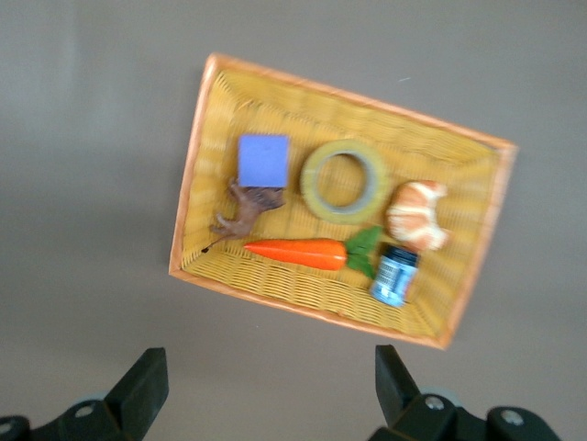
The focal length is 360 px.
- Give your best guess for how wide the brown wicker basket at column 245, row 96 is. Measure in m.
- roughly 0.284 m
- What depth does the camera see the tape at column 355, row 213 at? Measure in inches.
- roughly 19.5 in
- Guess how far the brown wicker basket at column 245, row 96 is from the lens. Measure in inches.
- roughly 18.6 in
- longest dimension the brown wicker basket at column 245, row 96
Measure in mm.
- roughly 400 mm
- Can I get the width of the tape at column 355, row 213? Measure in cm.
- roughly 11.6 cm
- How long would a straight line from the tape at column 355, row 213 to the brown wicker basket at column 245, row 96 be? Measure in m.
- roughly 0.217 m
